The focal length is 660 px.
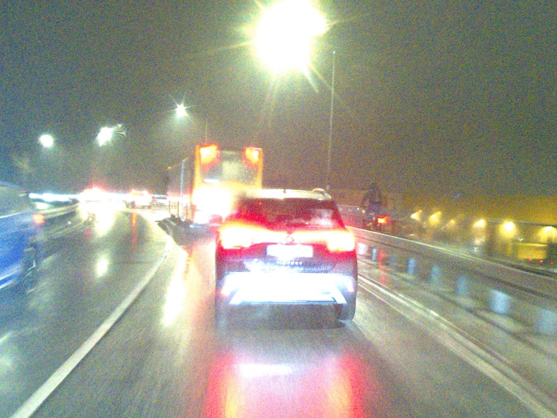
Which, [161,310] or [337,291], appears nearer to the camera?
[337,291]

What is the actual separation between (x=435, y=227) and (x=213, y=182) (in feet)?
26.0

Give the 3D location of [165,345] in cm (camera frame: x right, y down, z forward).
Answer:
(-114, 131, 674)

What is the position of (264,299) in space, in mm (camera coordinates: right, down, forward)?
(-150, 907, 6972)

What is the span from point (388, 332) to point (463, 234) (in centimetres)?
1058

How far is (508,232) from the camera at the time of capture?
14.6 meters

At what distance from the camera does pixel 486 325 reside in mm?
7392

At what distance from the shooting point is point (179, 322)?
7.67 meters

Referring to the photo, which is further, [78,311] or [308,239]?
[78,311]

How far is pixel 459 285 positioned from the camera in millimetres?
9701

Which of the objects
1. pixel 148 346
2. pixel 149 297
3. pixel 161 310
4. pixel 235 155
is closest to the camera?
pixel 148 346

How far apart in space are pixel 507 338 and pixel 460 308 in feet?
4.94

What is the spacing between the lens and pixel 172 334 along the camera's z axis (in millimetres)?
7114

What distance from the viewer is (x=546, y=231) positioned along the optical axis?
1286 cm

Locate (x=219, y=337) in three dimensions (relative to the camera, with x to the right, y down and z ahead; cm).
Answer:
(-60, 125, 682)

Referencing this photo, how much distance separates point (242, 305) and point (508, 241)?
9368mm

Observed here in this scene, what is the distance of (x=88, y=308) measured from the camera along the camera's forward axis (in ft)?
27.3

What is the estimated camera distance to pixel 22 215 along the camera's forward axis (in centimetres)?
922

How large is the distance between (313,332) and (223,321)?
97cm

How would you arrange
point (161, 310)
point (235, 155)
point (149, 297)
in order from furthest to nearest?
1. point (235, 155)
2. point (149, 297)
3. point (161, 310)

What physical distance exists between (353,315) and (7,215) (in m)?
4.28

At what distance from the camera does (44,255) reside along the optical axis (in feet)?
32.9

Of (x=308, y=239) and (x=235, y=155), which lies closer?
(x=308, y=239)
